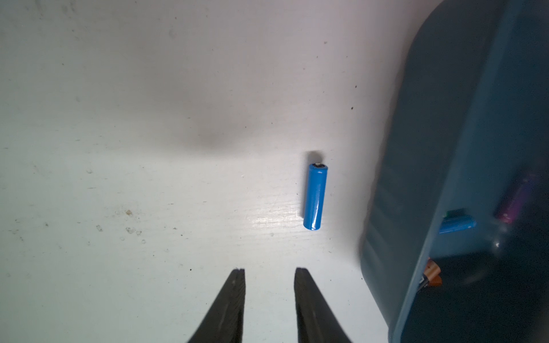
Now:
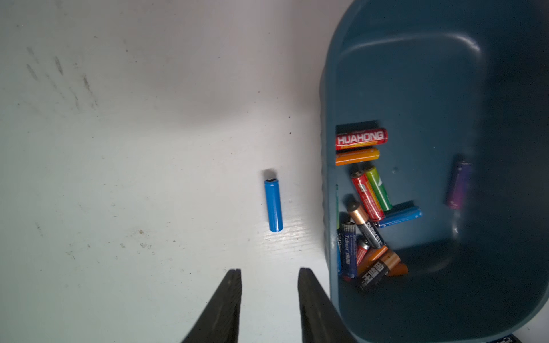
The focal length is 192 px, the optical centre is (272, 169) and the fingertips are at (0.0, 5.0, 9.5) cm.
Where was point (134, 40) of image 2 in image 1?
out of view
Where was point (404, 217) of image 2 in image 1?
[456, 226]
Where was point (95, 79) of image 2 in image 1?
out of view
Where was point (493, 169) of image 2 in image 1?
out of view
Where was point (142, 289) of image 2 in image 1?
[124, 283]
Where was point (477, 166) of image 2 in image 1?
[543, 179]
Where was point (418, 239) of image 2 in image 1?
[457, 250]
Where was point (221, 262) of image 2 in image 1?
[233, 259]
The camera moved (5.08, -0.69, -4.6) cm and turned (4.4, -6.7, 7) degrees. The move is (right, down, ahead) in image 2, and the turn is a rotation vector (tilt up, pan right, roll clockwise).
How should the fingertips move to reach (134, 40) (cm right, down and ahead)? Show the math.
In image 1: out of view, so can't triangulate
Estimated depth ≈ 16.1 cm
Right of the camera ≈ -11.6 cm
Down from the camera ≈ -10.1 cm
From the fingertips = (right, down, depth) − fingertips = (-11.6, -10.1, 16.1) − (0.0, 5.0, 9.5) = (-11.6, -15.1, 6.6) cm
Is that point where the fingertips would close? no
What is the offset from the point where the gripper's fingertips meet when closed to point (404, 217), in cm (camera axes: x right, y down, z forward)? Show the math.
In image 1: (456, 226)
Lens distortion: small
With the camera's turn undone = (456, 226) rotated by (-4.4, 6.7, -7) degrees = (518, 223)
Disparity in x = 518 − 404 = 114 px
Pixels from centre = 518 − 272 = 246 px
Depth = (focal length × move right − pixels from centre × move ahead) ÷ disparity = (192 × 5.08 − 246 × (-4.6)) ÷ 114 = (975.36 − (-1131.6)) ÷ 114 = 2106.96 ÷ 114 = 18.5 cm
Right of the camera ≈ 12.8 cm
Down from the camera ≈ 4.4 cm
From the fingertips = (right, down, depth) − fingertips = (12.8, 4.4, 18.5) − (0.0, 5.0, 9.5) = (12.8, -0.6, 9.0) cm
Is that point where the fingertips would close? no
